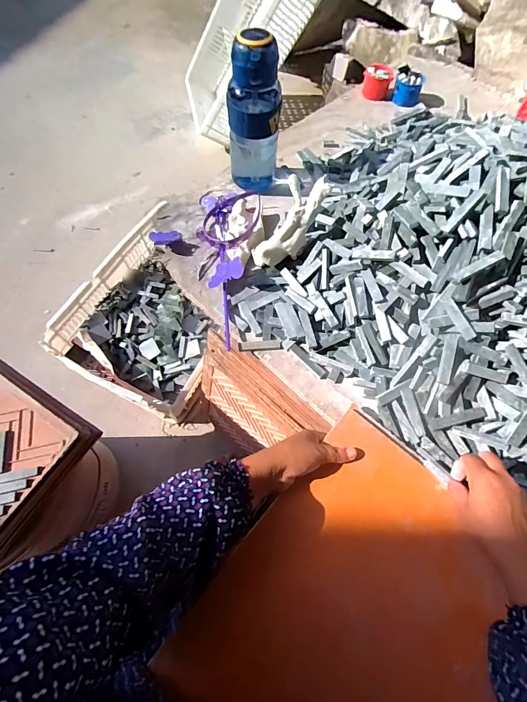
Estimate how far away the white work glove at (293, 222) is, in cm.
53.6
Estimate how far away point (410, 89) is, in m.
0.749
